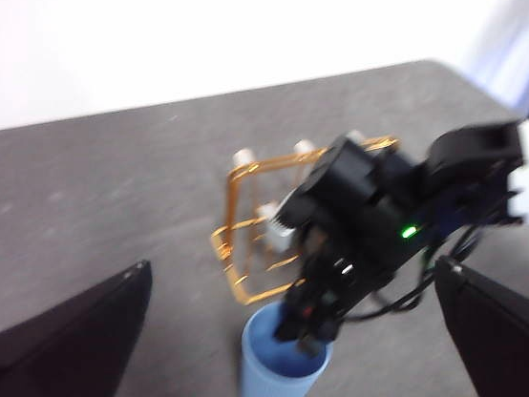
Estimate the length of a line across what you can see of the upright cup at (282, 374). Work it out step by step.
True size: about 7.5 cm
Endpoints: (241, 342), (306, 392)
Apparent size = sqrt((306 - 241)^2 + (392 - 342)^2) = 82 px
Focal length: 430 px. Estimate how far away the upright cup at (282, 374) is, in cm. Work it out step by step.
Distance from the camera = focal length * true size / apparent size = 430 * 7.5 / 82 = 39.3 cm
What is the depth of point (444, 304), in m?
0.124
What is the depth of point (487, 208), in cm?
29.7
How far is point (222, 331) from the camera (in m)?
0.517
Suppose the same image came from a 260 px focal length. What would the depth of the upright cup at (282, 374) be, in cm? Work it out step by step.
Distance from the camera = focal length * true size / apparent size = 260 * 7.5 / 82 = 23.8 cm
